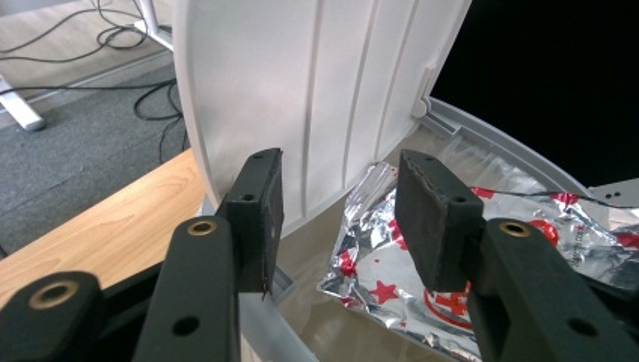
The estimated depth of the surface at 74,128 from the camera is 130.6 centimeters.
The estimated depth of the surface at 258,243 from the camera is 8.2 centimeters.
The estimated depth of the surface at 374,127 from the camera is 18.3 centimeters.
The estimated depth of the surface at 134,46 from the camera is 171.5 centimeters.
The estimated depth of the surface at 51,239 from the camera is 37.4 centimeters.
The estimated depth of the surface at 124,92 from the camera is 147.7 centimeters.
